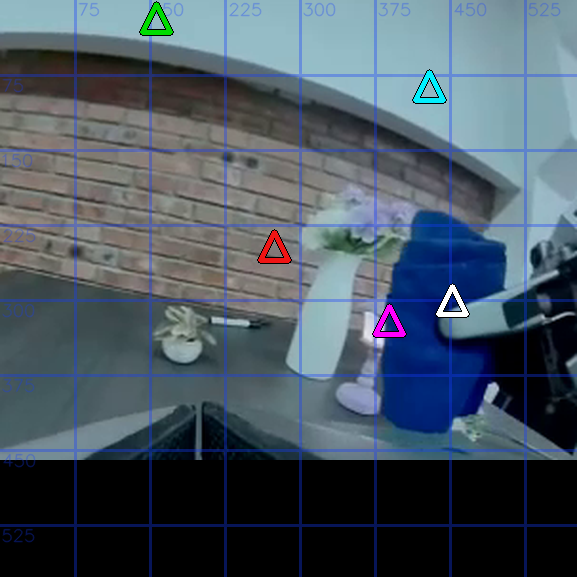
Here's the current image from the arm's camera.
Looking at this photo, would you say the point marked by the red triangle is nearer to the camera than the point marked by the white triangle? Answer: no
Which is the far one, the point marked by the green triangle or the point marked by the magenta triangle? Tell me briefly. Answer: I think the point marked by the green triangle.
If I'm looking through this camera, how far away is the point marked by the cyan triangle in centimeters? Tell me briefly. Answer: Around 90.4cm.
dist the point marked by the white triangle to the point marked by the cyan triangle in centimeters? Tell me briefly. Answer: Around 91.1cm.
